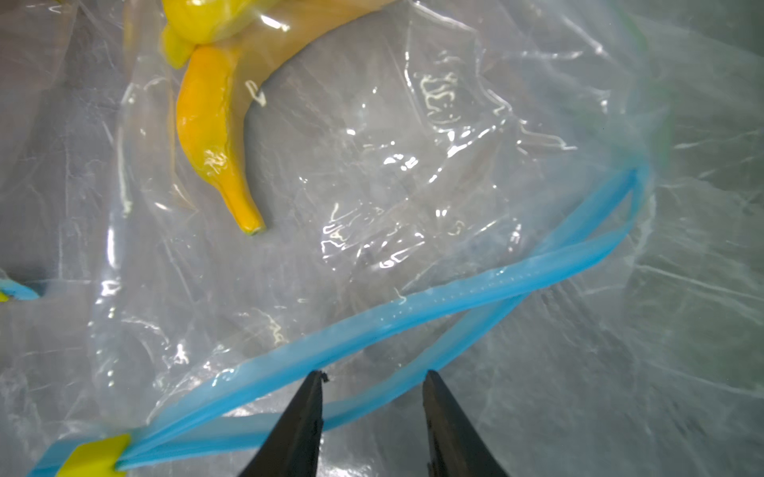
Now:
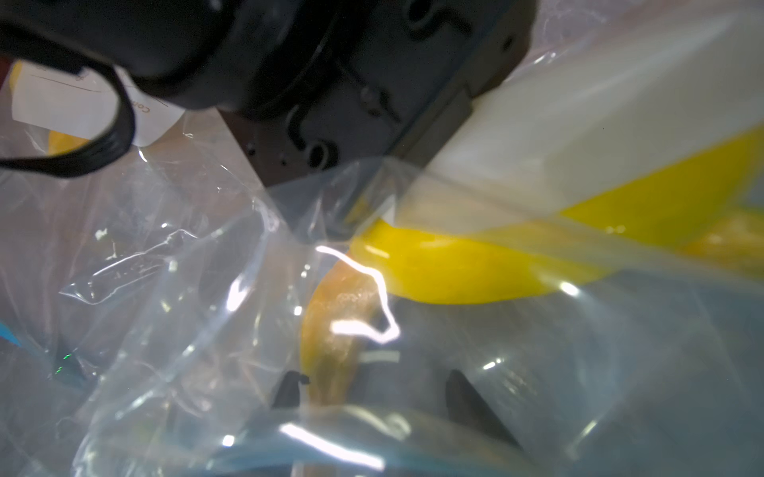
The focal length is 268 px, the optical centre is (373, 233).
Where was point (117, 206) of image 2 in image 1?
out of view
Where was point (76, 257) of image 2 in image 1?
out of view
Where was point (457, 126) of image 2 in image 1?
out of view
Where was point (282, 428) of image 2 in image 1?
moved
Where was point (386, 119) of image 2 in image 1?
out of view
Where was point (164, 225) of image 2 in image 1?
out of view
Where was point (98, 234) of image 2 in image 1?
out of view
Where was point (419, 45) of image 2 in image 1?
out of view
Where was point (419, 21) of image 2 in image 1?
out of view
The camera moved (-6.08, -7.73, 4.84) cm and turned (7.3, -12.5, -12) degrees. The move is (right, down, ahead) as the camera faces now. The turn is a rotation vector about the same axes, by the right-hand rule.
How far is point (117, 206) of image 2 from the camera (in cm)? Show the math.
In image 1: out of view, so can't triangulate
Estimated depth ≈ 19.7 cm
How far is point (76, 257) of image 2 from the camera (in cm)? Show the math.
In image 1: out of view, so can't triangulate
Estimated depth ≈ 18.8 cm
